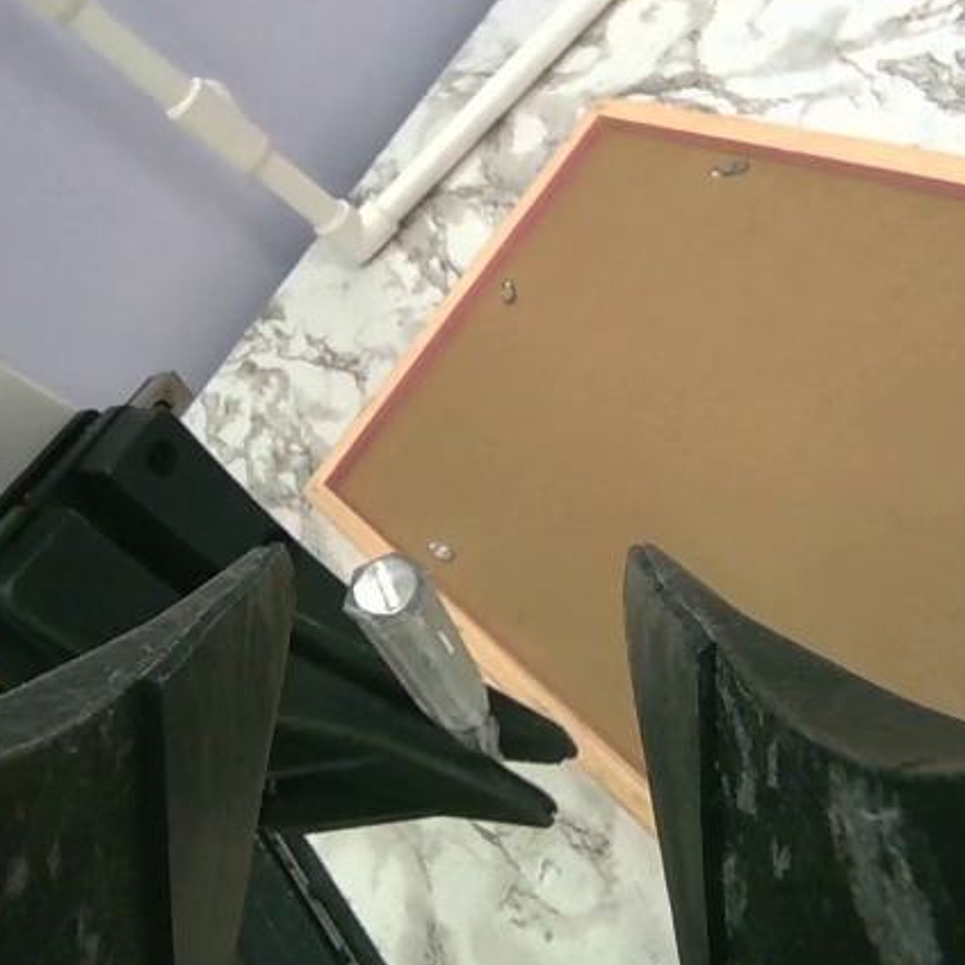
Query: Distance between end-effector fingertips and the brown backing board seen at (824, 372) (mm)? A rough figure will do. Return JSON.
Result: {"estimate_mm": 325}
